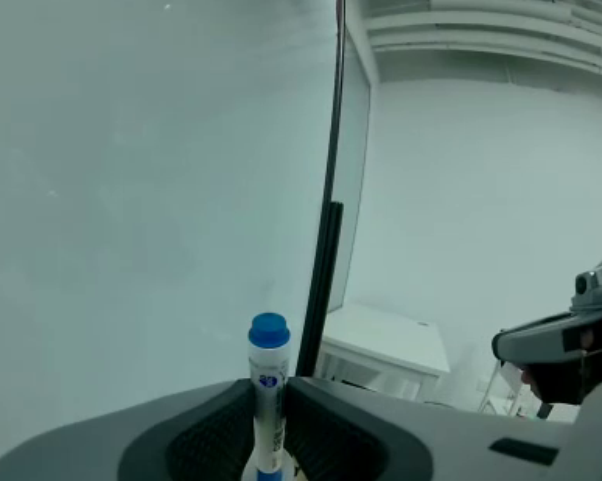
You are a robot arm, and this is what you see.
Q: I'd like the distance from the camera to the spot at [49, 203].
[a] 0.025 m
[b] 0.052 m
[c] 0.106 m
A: [b] 0.052 m
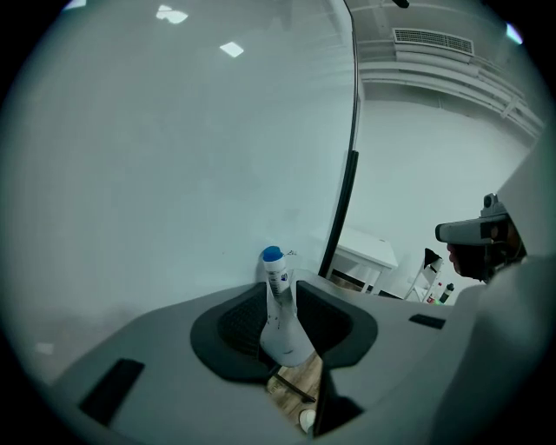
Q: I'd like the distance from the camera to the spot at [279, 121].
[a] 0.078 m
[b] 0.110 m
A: [a] 0.078 m
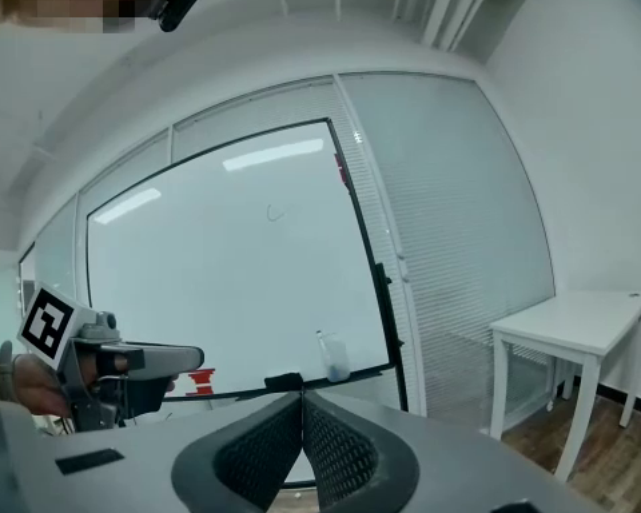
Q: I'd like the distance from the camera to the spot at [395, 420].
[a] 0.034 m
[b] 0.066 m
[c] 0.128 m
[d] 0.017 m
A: [b] 0.066 m
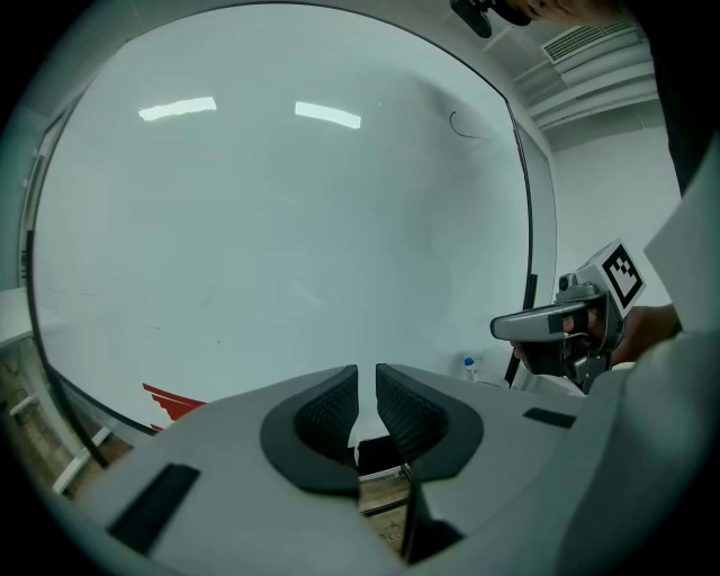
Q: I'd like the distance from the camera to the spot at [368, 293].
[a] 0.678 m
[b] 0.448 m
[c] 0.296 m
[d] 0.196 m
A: [d] 0.196 m
